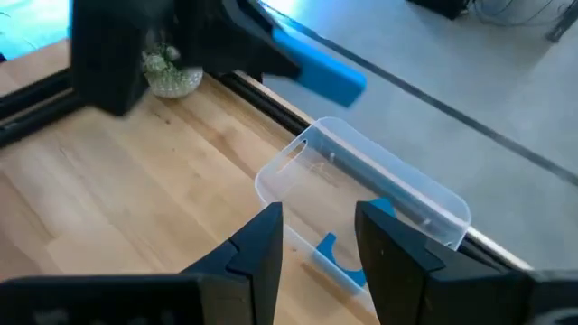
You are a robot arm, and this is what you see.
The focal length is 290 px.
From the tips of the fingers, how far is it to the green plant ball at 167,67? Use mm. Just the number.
358
